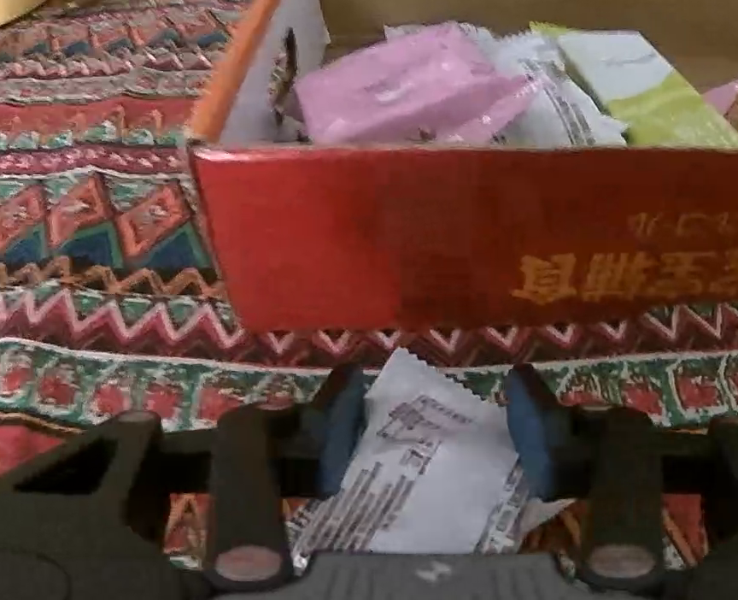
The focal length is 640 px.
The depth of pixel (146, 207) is 25.5 centimetres.
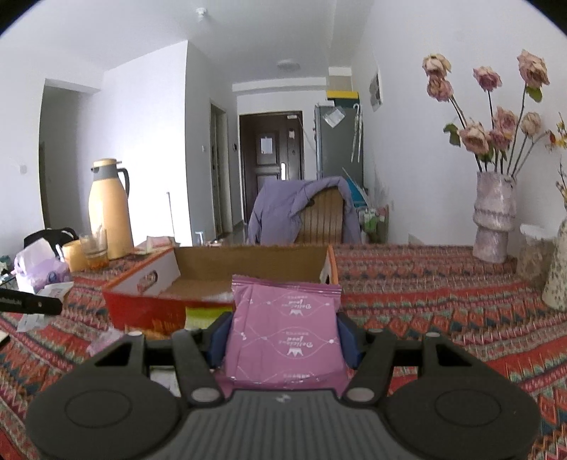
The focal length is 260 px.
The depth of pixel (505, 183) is 46.7 centimetres.
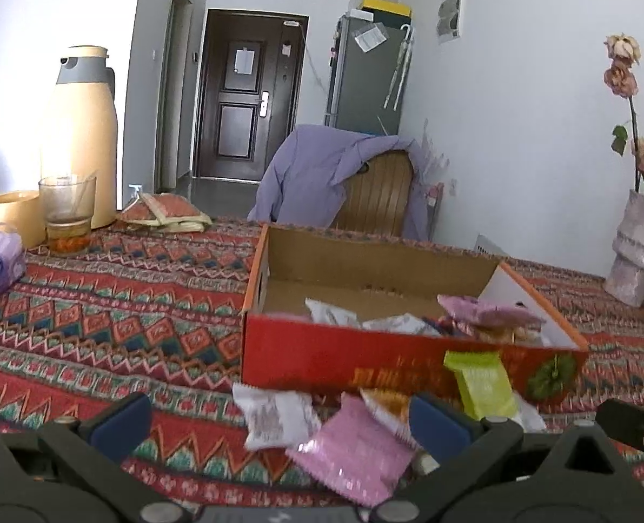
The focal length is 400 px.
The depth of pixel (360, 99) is 299.5 centimetres.
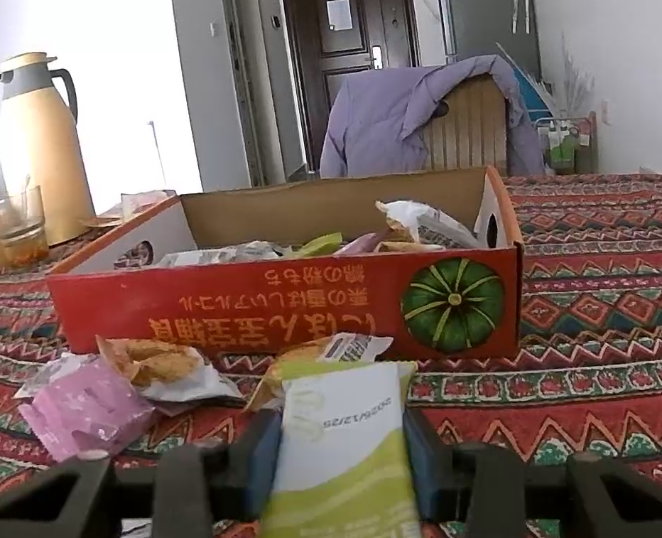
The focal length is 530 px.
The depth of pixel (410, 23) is 438.7 centimetres.
